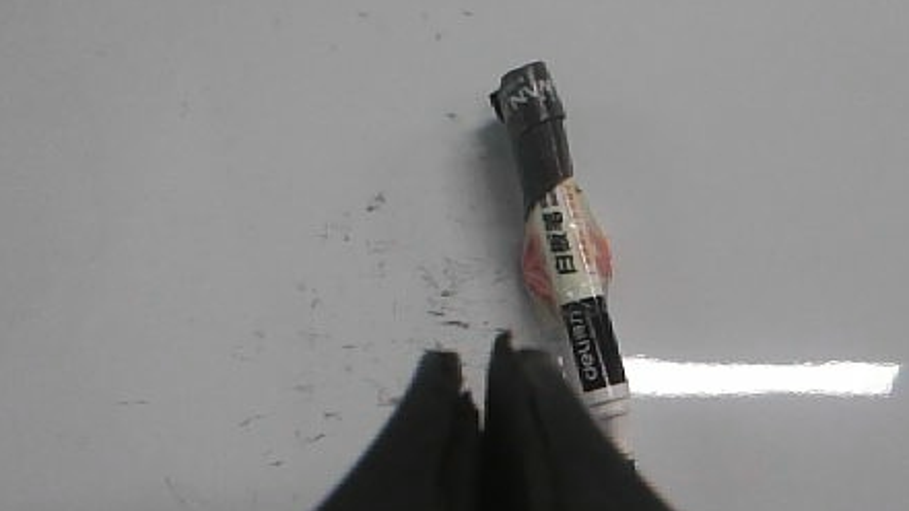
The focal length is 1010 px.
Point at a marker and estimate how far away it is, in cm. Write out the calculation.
Position in the image: (565, 248)
Opposite edges: (522, 269), (609, 253)
Size in the image = √((609 - 522)² + (269 - 253)²) = 88 px
True size ≈ 2.9 cm
Distance from the camera = focal length · true size / size in the image = 1010 · 2.9 / 88 = 33.3 cm
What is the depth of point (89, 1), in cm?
36.5
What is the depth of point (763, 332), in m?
0.339
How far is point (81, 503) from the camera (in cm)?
32.7
